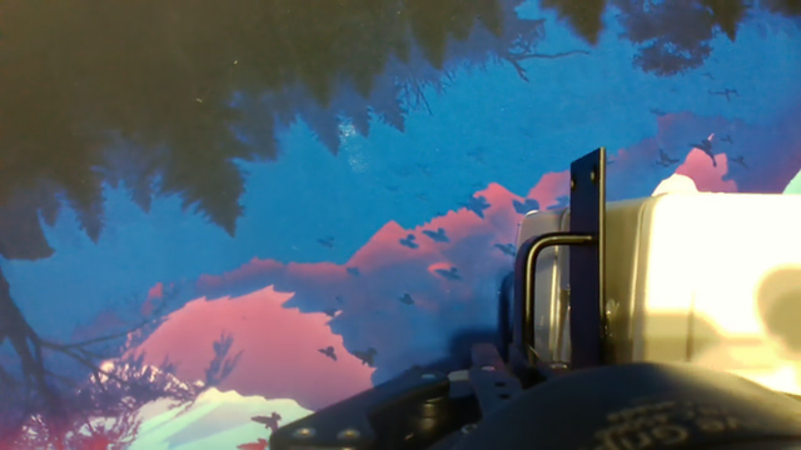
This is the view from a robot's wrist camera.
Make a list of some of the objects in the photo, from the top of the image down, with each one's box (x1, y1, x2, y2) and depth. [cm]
- white container: [518, 192, 801, 395], 19.6 cm
- black metal handle: [514, 232, 597, 366], 22.3 cm

